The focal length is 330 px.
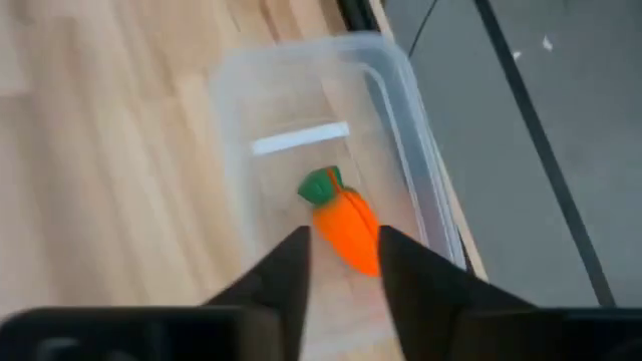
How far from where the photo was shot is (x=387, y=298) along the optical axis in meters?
0.10

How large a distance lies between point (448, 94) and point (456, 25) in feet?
0.99

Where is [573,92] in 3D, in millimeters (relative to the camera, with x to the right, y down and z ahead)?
(1110, -395, 1402)

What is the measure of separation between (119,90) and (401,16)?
126.7cm

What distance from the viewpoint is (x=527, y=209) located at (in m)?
1.29

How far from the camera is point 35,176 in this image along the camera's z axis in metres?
0.24

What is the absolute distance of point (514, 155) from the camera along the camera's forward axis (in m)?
1.31

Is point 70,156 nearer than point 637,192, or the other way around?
point 70,156

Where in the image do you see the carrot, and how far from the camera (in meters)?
[345,223], 0.235 meters

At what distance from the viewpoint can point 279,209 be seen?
0.27 metres

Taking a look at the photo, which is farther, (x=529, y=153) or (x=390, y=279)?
(x=529, y=153)

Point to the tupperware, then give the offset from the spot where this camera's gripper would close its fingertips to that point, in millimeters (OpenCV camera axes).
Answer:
[402,119], offset (46, -61, 110)

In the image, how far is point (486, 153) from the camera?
4.199ft

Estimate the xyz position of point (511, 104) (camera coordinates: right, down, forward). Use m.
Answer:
(0.792, -0.323, 1.327)

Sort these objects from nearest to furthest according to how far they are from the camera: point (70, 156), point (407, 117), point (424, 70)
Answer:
point (407, 117)
point (70, 156)
point (424, 70)

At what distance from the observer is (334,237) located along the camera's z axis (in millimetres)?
239

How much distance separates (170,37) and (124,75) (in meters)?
0.05

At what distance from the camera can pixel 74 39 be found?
0.26 metres

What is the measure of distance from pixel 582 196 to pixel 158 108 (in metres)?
1.67
